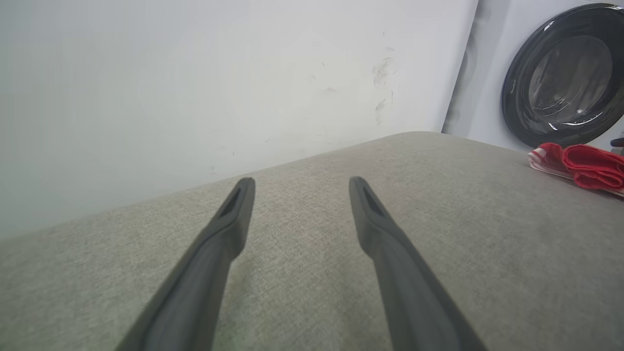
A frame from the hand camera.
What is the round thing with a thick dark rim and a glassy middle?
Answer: A washing machine door
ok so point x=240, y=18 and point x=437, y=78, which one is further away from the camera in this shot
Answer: point x=437, y=78
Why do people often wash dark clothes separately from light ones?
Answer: Dye from the dark clothes can run and stain the light ones.
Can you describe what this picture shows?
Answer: A gripper's two dark fingers reach over a grey surface beside a white wall, with folded red cloth and a round dark-rimmed door on the right.
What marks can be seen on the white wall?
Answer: It has some faint dark smudges or scuffs.
